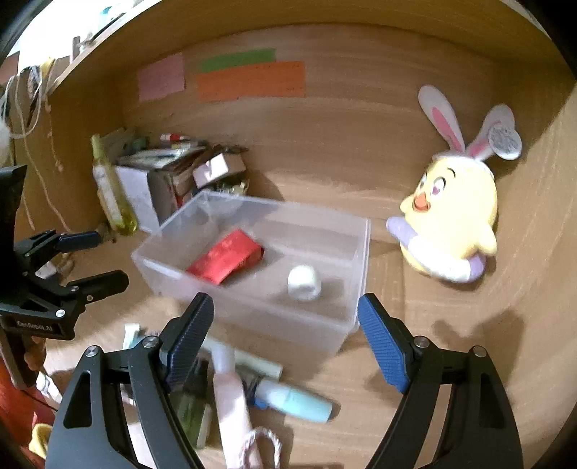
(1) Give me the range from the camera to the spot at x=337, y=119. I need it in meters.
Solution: 0.315 m
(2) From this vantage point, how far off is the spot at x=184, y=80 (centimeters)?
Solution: 32.5 cm
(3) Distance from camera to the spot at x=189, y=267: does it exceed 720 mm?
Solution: no
